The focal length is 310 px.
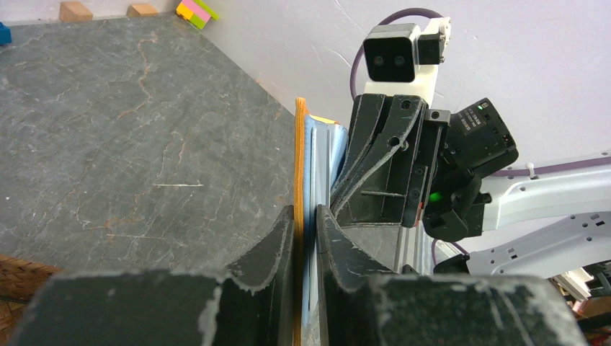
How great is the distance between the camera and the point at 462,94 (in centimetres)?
64.4

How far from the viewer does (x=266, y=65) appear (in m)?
0.744

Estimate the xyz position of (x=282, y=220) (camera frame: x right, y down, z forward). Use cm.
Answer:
(-1.1, 1.8, 12.2)

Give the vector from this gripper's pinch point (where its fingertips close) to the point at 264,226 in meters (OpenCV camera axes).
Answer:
(-0.068, 0.062, 0.329)

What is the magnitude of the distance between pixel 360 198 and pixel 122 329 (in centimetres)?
18.9

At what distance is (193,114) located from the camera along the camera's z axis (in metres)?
0.529

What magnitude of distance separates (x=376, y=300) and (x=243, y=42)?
789 millimetres

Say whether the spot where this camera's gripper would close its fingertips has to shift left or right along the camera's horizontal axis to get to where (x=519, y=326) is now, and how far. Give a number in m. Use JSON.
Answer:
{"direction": "right", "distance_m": 0.023}

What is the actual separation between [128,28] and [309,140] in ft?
1.961

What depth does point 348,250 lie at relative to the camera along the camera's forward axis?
91 mm

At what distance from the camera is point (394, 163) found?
24.3 centimetres

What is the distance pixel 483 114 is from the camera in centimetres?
28.4

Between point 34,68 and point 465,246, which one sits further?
point 465,246

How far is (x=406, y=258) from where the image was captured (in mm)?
667

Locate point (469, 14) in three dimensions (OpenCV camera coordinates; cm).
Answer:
(29.7, -29.8, 57.7)

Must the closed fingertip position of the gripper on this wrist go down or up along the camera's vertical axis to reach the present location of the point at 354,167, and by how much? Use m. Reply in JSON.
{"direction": "up", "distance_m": 0.023}

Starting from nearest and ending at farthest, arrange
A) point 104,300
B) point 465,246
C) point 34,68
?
point 104,300 → point 34,68 → point 465,246

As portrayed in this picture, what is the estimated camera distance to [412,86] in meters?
0.262

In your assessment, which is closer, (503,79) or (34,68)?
(34,68)

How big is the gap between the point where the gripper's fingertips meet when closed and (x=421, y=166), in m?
0.130

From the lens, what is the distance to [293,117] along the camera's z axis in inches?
28.80

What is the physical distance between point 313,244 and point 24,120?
427mm

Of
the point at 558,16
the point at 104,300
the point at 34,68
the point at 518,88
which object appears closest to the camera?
the point at 104,300

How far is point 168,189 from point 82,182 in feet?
0.311

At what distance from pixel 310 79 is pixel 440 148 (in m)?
0.510

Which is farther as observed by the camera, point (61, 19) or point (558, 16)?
point (558, 16)

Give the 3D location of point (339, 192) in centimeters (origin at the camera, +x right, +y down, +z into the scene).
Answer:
(1.8, 1.2, 20.0)
